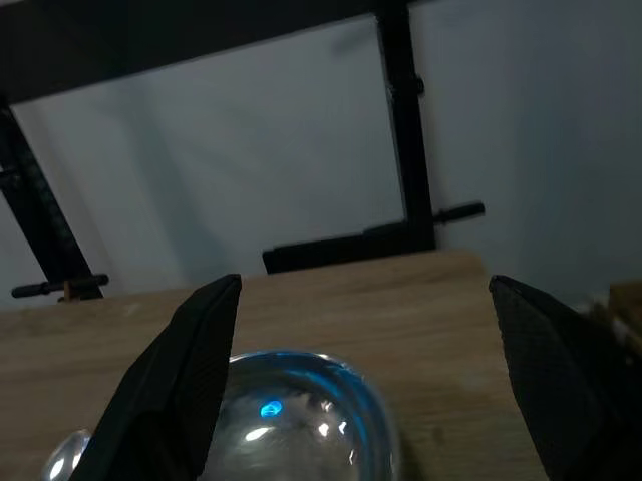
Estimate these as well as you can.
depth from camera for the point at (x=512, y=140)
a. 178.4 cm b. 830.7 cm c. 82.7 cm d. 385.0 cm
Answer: c.
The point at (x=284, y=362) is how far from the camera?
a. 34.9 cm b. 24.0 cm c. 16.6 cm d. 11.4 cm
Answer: b.
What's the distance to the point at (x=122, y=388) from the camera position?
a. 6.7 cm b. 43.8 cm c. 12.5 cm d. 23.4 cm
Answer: a.
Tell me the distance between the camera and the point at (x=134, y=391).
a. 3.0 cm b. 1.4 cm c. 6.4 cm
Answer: c.
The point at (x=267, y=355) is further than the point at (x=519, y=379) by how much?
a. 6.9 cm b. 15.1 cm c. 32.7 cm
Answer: b.
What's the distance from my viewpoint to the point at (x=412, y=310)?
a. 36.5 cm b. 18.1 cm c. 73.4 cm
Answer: a.
